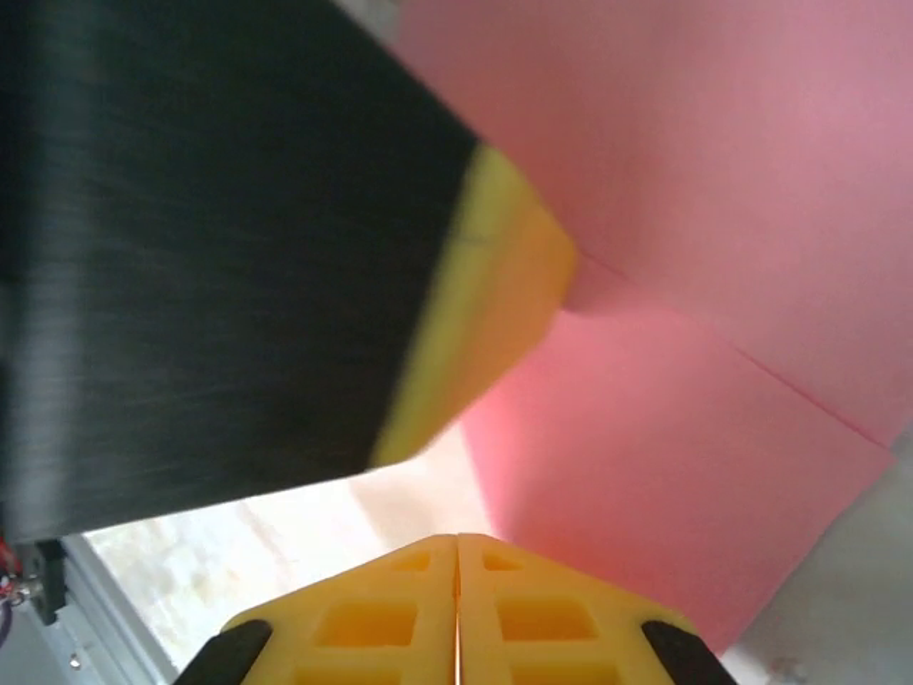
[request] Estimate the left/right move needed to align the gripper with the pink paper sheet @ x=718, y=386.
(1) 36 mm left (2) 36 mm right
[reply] 2
